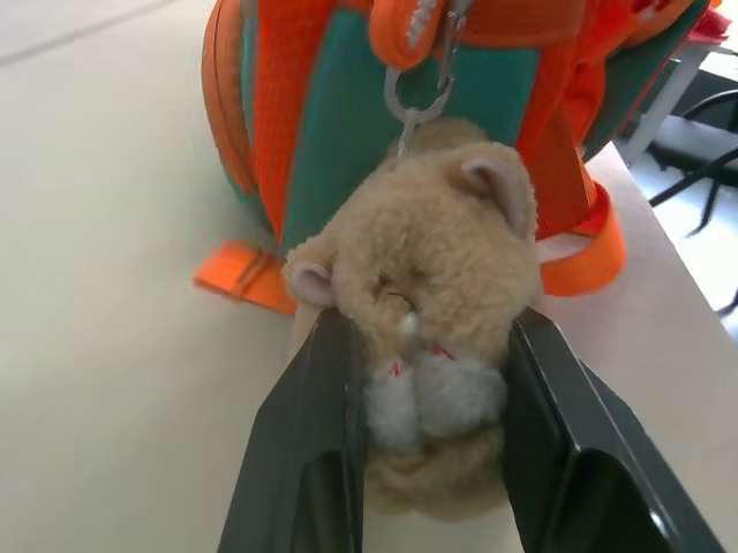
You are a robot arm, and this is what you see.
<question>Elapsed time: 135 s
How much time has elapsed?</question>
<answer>135 seconds have elapsed.</answer>
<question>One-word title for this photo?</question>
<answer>Keychain</answer>
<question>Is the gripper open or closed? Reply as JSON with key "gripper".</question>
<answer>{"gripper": "open"}</answer>
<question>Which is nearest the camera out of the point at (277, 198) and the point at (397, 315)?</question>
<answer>The point at (397, 315)</answer>
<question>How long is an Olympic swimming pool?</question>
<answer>50 metres</answer>
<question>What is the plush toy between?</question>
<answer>The plush toy is between the two dark gripper fingers.</answer>
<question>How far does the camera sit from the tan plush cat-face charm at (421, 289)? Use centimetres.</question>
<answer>7.6 cm</answer>
